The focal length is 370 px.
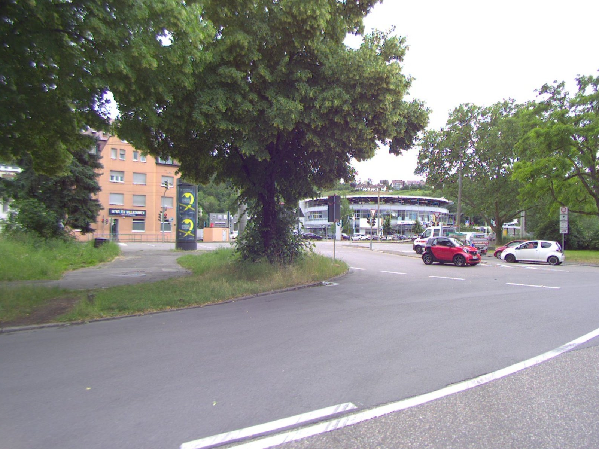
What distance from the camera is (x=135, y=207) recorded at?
56.4 m

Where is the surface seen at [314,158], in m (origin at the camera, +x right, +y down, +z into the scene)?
(0.64, -2.64, 15.43)

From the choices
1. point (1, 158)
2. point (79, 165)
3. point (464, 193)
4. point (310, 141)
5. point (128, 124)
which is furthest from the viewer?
point (464, 193)

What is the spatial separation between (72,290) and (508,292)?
1123 cm

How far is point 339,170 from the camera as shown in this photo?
15743 mm

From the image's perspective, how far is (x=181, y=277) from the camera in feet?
38.4

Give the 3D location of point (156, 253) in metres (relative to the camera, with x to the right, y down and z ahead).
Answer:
(-8.01, 1.59, 21.13)

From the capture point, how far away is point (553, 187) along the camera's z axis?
32.2 m

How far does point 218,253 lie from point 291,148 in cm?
844

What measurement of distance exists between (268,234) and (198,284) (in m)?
4.10

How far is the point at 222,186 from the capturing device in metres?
15.4

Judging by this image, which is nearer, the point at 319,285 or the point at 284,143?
the point at 319,285

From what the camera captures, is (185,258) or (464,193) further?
(464,193)

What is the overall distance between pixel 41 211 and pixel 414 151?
4426 cm

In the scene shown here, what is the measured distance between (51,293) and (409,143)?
10538mm

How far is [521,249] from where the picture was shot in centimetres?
2245

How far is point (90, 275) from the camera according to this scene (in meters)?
13.1

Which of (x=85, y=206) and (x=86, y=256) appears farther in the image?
(x=85, y=206)

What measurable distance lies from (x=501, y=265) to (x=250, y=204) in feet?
38.8

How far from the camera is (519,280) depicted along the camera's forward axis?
1140cm

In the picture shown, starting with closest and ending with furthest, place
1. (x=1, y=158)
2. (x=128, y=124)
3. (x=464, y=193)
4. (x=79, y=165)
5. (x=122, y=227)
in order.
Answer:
1. (x=128, y=124)
2. (x=1, y=158)
3. (x=79, y=165)
4. (x=464, y=193)
5. (x=122, y=227)

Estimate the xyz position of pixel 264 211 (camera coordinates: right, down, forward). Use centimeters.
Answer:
(-129, -45, 1380)

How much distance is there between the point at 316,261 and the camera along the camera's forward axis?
1504 cm
